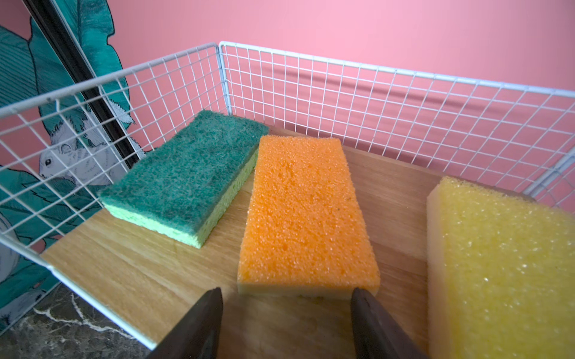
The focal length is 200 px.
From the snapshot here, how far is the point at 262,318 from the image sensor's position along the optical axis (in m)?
0.098

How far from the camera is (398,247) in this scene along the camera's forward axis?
0.413ft

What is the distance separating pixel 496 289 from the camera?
89 millimetres

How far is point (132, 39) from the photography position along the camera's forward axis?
387mm

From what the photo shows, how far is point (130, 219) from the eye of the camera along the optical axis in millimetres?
130

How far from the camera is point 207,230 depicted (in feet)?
0.414

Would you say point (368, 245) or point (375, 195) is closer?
point (368, 245)

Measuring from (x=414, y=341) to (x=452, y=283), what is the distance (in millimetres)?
31

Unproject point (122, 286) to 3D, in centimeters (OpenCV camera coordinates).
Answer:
(-8.7, 5.0, 10.7)

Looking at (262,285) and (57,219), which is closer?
(262,285)

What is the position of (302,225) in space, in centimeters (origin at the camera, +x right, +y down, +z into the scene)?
(0.9, 2.0, 10.9)

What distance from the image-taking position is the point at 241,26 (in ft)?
0.988

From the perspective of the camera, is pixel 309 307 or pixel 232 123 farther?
pixel 232 123

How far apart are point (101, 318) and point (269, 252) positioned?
0.606 meters

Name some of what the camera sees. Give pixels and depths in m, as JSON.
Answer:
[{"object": "yellow sponge", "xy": [504, 267], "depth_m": 0.096}, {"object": "green sponge", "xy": [183, 180], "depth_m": 0.134}, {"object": "orange sponge", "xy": [305, 214], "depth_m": 0.114}]

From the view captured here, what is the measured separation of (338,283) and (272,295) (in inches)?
1.32

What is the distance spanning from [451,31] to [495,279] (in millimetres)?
253

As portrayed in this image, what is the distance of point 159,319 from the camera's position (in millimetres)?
97
